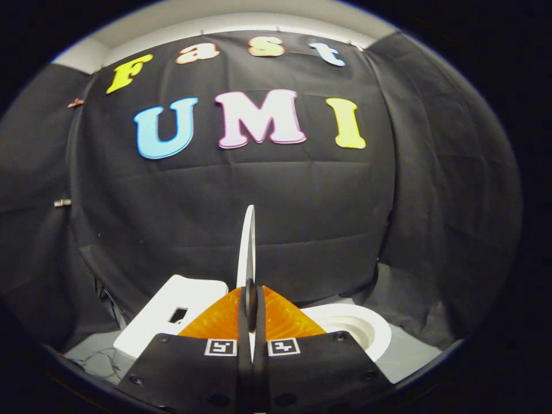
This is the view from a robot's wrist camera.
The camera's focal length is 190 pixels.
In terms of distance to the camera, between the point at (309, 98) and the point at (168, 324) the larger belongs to the point at (309, 98).
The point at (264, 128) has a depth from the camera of 696mm.
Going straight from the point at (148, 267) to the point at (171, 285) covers 415mm.
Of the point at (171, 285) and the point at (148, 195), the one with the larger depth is the point at (148, 195).
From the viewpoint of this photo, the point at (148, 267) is 685mm away.
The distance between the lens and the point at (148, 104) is 591mm.
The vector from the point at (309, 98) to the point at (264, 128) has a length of 299mm.
